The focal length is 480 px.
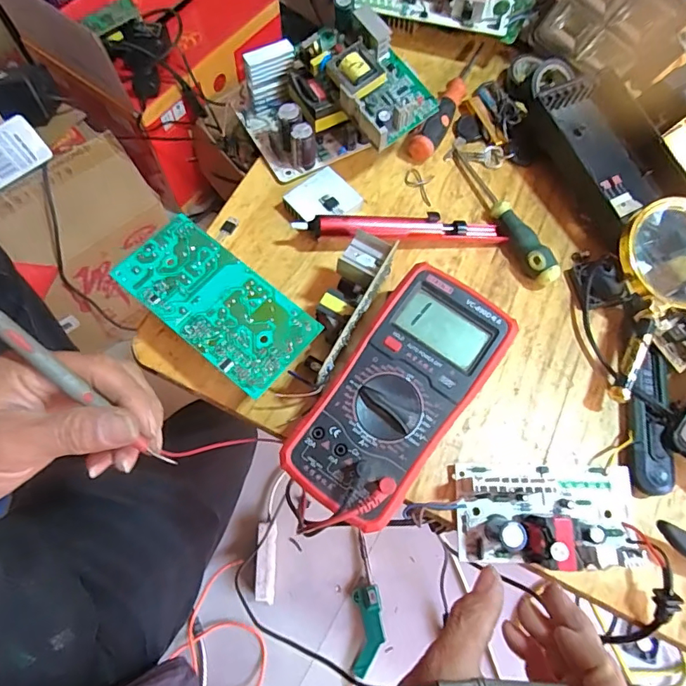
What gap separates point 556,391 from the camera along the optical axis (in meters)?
0.384

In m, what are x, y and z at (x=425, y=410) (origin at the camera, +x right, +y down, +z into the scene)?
(0.056, 0.046, 0.330)

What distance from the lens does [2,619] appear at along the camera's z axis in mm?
330

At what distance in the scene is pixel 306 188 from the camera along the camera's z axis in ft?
1.387

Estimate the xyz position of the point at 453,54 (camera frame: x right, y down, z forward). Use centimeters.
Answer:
(11.7, -30.7, 51.4)

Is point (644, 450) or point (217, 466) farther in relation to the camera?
point (217, 466)

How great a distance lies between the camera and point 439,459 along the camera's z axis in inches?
14.34

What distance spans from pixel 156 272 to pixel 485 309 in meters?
0.244

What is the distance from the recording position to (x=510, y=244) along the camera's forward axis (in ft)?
1.389

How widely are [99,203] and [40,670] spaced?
56.9cm

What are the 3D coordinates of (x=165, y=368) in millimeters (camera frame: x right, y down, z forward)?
(-140, 20, 379)

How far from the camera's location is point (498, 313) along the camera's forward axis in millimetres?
346

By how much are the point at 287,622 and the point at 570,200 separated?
2.483 ft

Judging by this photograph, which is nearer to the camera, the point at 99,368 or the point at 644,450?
the point at 99,368

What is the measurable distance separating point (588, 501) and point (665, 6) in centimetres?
42.6

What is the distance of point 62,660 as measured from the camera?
0.365m

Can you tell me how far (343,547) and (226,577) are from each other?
0.201m

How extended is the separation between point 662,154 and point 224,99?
2.532 feet

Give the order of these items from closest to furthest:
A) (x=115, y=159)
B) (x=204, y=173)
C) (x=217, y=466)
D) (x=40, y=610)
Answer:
1. (x=40, y=610)
2. (x=217, y=466)
3. (x=115, y=159)
4. (x=204, y=173)

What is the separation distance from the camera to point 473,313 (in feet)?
1.143

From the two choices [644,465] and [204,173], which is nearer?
[644,465]

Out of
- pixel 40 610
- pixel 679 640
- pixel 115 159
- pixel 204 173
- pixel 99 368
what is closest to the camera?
pixel 99 368

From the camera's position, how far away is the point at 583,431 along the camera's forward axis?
0.373m
